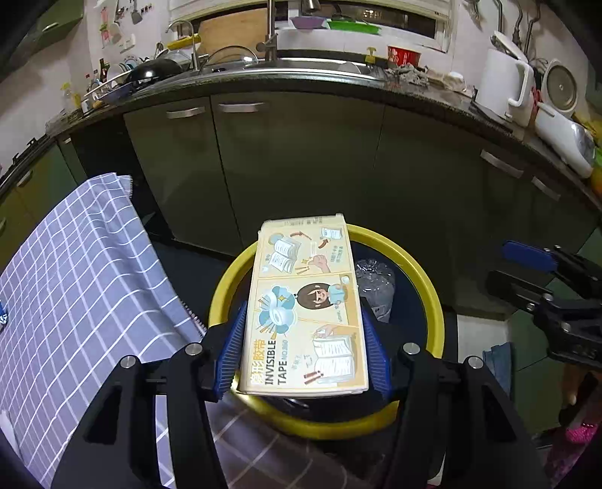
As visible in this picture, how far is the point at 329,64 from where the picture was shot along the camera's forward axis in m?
0.60

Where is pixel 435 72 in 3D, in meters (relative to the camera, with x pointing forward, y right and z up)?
(0.569, 0.521, 0.672)

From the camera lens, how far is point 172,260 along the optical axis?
1035mm

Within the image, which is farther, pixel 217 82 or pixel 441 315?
pixel 217 82

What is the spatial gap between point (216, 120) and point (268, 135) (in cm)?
14.4

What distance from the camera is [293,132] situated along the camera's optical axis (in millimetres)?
476

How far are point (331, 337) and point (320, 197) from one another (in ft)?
1.75

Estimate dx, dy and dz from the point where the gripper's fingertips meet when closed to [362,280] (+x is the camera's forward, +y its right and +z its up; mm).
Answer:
(120, 71, -1)

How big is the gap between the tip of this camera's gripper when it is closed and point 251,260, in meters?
0.13

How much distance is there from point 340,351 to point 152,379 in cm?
7.7

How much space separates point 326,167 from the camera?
0.52 meters

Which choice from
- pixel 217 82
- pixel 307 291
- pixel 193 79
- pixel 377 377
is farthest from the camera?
pixel 193 79

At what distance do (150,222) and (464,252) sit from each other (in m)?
1.53

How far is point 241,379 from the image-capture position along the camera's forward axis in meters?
0.09

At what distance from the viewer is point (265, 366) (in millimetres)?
91

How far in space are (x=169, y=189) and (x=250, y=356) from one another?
839mm

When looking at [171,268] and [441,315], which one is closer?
[441,315]

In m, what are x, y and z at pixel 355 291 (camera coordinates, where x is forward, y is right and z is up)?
(0.112, 0.028, -0.021)

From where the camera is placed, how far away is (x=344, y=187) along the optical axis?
21.72 inches

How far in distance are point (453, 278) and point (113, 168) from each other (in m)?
1.44

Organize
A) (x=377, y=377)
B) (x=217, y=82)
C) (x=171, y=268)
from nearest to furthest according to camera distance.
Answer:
(x=377, y=377), (x=217, y=82), (x=171, y=268)

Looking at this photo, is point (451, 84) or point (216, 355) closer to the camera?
point (216, 355)

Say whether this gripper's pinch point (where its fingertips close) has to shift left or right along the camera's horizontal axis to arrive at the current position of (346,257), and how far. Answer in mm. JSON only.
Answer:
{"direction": "right", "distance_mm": 27}

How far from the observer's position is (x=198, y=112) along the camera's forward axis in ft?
1.56

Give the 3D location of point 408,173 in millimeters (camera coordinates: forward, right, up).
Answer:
(466, 250, 171)

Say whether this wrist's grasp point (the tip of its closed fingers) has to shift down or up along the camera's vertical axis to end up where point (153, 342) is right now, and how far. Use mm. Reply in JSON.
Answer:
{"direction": "down", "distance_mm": 35}

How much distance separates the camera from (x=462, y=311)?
82.7cm
